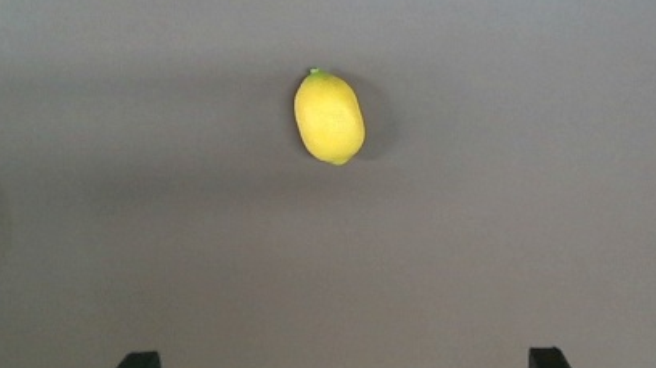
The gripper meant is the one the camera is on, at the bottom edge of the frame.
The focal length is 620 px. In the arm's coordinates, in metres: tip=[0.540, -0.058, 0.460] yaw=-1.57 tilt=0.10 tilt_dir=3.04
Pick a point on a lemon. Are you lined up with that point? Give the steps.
Lemon: at (328, 116)
Going straight down, the gripper lands at: (377, 94)
Gap right in the image ≈ -0.044 m
Gap up in the image ≈ -0.013 m
Image right, in the arm's axes = (cos(yaw), sin(yaw)) = (cos(-1.57), sin(-1.57)) = (0.001, -1.000)
Image up, in the arm's axes = (-sin(yaw), cos(yaw)) = (1.000, 0.001)
Move = gap right × image right + gap up × image up = -0.044 × (0.001, -1.000) + (-0.013) × (1.000, 0.001) = (-0.013, 0.044) m
Target = tip + move = (0.540, -0.058) + (-0.013, 0.044) = (0.527, -0.014) m
Distance to move = √((-0.013)² + 0.044²) = 0.046 m
Lined up (within 0.02 m)? 0.046 ≥ 0.02, so no
